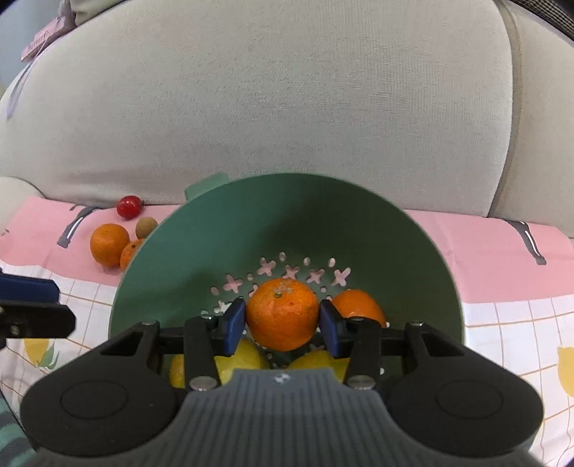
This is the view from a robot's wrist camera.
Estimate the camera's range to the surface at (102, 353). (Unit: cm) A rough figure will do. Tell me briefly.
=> The depth of the surface at (102, 353) is 6 centimeters.
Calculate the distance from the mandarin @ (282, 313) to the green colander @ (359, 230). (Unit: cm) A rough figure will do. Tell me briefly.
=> The distance from the mandarin @ (282, 313) to the green colander @ (359, 230) is 9 centimeters.
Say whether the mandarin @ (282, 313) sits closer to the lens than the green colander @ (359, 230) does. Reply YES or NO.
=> YES
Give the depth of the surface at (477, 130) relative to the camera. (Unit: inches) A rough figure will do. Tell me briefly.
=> Looking through the camera, the surface at (477, 130) is about 8 inches away.
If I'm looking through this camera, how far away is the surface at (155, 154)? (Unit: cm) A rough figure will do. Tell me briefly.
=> Seen from the camera, the surface at (155, 154) lies at a depth of 27 centimeters.
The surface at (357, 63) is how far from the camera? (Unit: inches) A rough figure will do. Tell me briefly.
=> In camera coordinates, the surface at (357, 63) has a depth of 8 inches.
